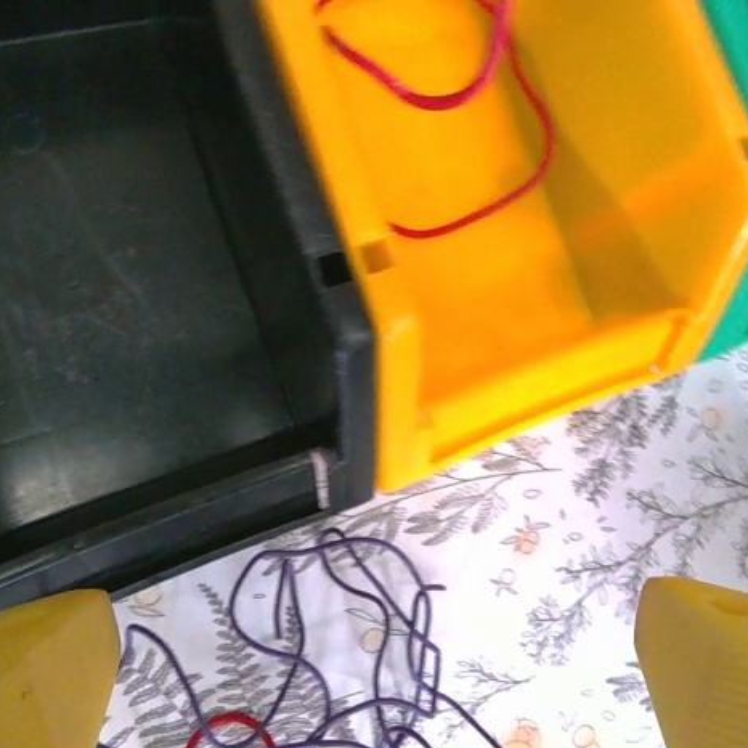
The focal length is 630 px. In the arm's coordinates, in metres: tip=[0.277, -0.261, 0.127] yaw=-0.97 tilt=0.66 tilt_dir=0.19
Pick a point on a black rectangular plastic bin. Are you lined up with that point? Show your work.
Black rectangular plastic bin: at (108, 368)
Spot straight below the gripper: (269, 542)
Offset right in the picture ≈ -0.050 m
Offset up in the picture ≈ 0.054 m
Picture right, in the arm's axes = (cos(yaw), sin(yaw)) = (cos(-0.97), sin(-0.97)) = (0.565, -0.825)
Picture up, in the arm's axes = (-sin(yaw), cos(yaw)) = (0.825, 0.565)
Move = offset right · picture right + offset up · picture up = -0.050 · (0.565, -0.825) + 0.054 · (0.825, 0.565) = (0.016, 0.072) m
New position = tip + move = (0.277, -0.261) + (0.016, 0.072) = (0.293, -0.189) m
Distance to move = √(0.016² + 0.072²) = 0.074 m
Lined up (within 0.02 m)? 0.074 ≥ 0.02, so no
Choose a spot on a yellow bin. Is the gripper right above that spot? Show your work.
Yellow bin: at (589, 289)
Spot straight below the gripper: (269, 542)
Offset right in the picture ≈ 0.116 m
Offset up in the picture ≈ 0.088 m
Picture right, in the arm's axes = (cos(yaw), sin(yaw)) = (cos(-0.97), sin(-0.97)) = (0.565, -0.825)
Picture up, in the arm's axes = (-sin(yaw), cos(yaw)) = (0.825, 0.565)
Move = offset right · picture right + offset up · picture up = 0.116 · (0.565, -0.825) + 0.088 · (0.825, 0.565) = (0.138, -0.046) m
New position = tip + move = (0.277, -0.261) + (0.138, -0.046) = (0.415, -0.307) m
Distance to move = √(0.138² + (-0.046)²) = 0.145 m
Lined up (within 0.02 m)? 0.145 ≥ 0.02, so no
